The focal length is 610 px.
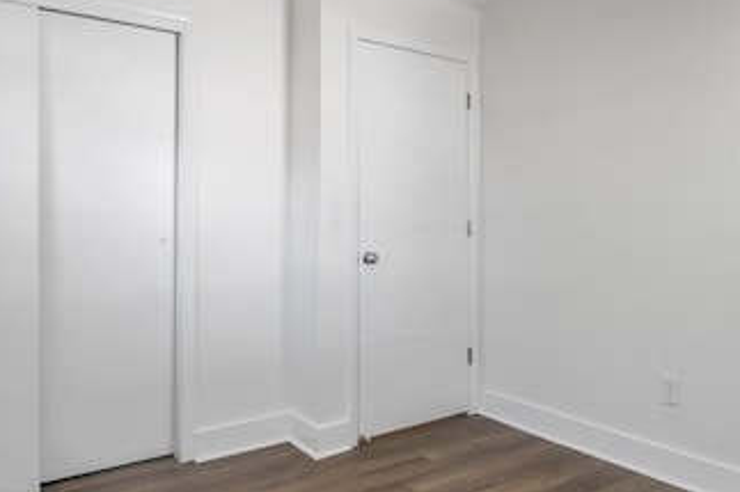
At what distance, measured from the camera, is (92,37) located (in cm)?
284

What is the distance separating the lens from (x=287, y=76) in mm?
3322

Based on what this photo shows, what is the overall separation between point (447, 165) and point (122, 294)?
73.7 inches

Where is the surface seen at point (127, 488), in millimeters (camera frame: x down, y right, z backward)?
(1045, -1037, -2769)

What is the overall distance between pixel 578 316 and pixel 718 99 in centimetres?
123

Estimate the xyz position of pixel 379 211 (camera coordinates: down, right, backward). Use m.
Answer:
(-0.19, 0.06, -3.34)

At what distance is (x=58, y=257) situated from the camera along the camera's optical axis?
281 centimetres

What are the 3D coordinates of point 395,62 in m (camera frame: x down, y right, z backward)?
(-1.02, 0.15, -3.37)

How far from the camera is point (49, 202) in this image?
2.79m

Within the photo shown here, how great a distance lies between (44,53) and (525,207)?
8.05ft

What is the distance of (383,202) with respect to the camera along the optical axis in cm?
336

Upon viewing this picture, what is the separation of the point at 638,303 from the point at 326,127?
1.74 metres

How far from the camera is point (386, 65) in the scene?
333 cm

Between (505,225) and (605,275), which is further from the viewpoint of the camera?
(505,225)

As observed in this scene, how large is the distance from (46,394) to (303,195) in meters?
1.46

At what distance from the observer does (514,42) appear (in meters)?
3.46

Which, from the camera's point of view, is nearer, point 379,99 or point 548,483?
point 548,483

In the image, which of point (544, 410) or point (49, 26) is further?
point (544, 410)

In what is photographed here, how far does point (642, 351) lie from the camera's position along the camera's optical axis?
2803mm

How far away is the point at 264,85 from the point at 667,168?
2039 millimetres

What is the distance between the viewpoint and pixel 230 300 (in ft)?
10.5
